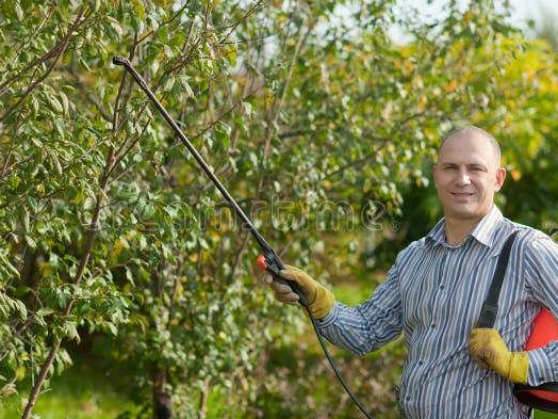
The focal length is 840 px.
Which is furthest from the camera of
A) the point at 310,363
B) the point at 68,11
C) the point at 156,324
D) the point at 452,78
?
the point at 310,363

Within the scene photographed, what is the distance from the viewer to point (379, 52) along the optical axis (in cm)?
453

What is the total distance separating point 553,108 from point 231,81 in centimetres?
369

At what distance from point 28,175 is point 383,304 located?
1.27 m

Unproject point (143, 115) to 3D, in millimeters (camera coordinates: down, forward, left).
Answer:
(-332, 2946, 482)

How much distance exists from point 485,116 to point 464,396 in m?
2.94

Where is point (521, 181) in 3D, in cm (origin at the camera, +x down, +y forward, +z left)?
(-24, 749, -213)

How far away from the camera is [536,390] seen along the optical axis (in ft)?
7.87

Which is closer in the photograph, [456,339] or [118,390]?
[456,339]

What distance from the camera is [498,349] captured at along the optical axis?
2.32 metres

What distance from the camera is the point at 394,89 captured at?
4551 mm

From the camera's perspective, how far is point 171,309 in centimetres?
418

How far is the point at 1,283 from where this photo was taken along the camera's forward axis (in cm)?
265

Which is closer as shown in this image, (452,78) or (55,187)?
(55,187)

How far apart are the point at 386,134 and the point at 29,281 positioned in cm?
236

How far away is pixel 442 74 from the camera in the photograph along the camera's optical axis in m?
4.78

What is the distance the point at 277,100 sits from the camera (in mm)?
4327

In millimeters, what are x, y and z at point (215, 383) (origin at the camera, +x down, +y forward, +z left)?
(917, 4417, 335)

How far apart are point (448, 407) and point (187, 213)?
45.4 inches

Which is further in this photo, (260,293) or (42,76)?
(260,293)

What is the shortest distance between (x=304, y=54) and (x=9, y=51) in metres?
2.08

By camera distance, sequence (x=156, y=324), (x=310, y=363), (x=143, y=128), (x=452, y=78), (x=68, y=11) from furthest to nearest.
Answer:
(x=310, y=363) → (x=452, y=78) → (x=156, y=324) → (x=143, y=128) → (x=68, y=11)

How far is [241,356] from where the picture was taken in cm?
430
